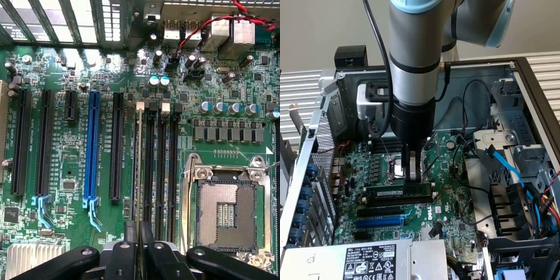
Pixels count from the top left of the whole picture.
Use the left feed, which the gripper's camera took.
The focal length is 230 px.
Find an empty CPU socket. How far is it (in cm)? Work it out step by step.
Position in the image: (226, 213)
Edge pixels: (226, 251), (230, 181)
Apparent span = √((230 − 226)² + (251 − 181)²) = 70 px
Actual span ≈ 5.8 cm
Depth = focal length × actual span / apparent span = 230 × 5.8 / 70 = 19.1 cm
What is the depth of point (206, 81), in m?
0.20
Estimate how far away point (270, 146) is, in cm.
20.0
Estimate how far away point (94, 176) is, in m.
0.19
